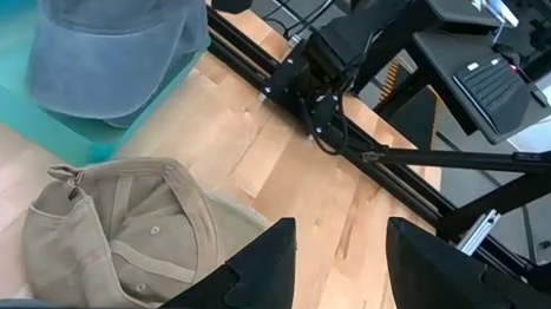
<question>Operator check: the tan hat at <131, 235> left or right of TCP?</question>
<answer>left</answer>
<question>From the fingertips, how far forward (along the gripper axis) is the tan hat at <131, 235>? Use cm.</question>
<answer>24.3</answer>
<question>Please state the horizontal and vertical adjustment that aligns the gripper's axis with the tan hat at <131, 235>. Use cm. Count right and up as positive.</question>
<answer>(-17.8, -13.9)</answer>
